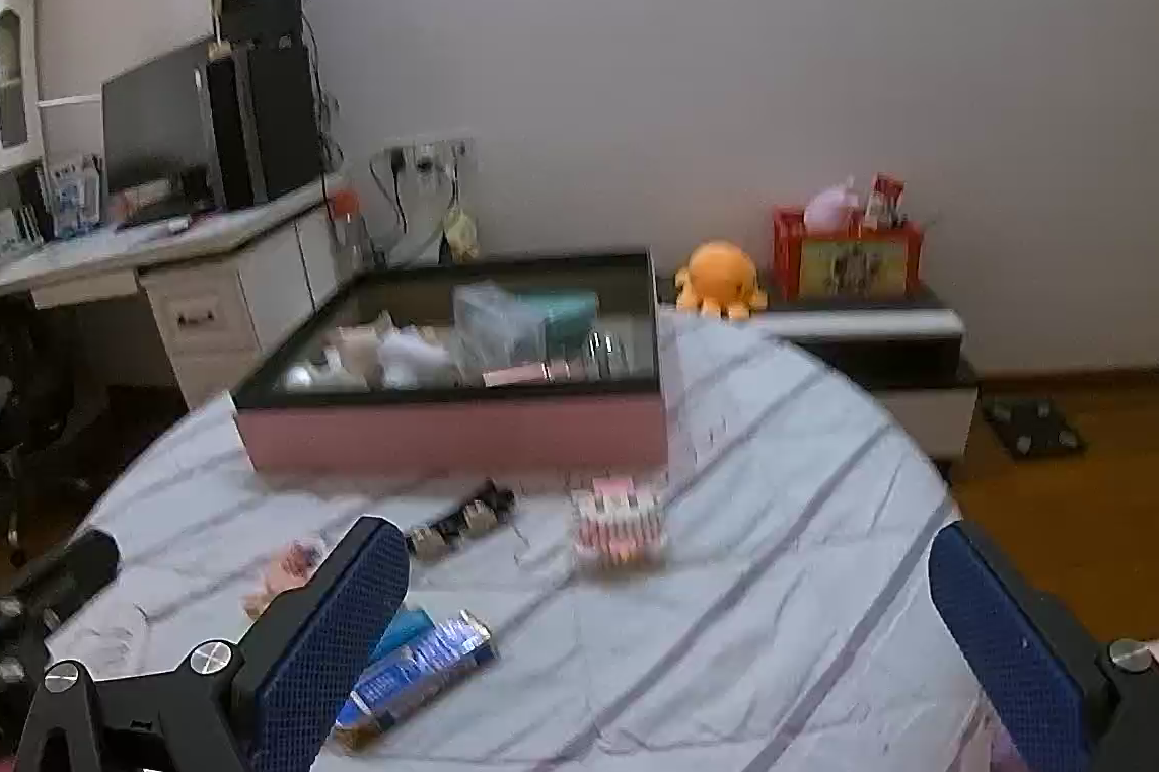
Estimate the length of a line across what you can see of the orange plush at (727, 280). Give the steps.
Real size ≈ 17.4 cm
Opposite edges: (676, 280), (757, 280)
Size in the image = 757 - 676 = 81 px
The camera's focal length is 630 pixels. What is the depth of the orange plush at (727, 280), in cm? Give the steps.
Distance = focal length · real size / size in the image = 630 · 17.4 / 81 = 135.3 cm
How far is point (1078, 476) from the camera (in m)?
1.327
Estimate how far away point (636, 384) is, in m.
0.337
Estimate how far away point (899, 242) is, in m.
1.323
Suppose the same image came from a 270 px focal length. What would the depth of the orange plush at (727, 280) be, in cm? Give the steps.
Distance = focal length · real size / size in the image = 270 · 17.4 / 81 = 58.0 cm
